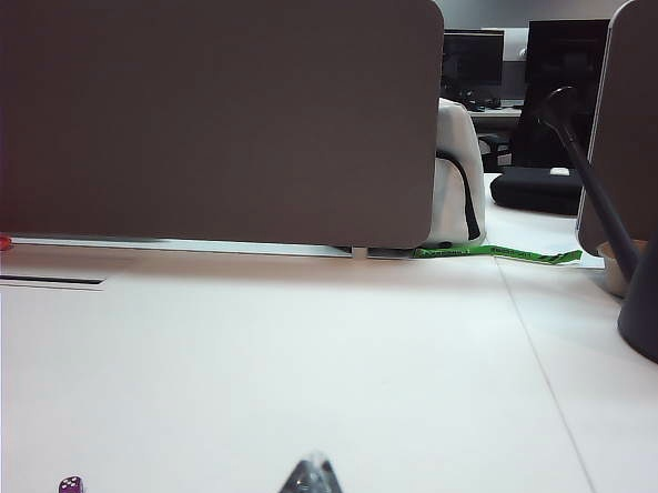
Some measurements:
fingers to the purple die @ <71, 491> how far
29.9 cm
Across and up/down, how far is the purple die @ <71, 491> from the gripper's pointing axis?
17.5 cm to the left, 20.4 cm down
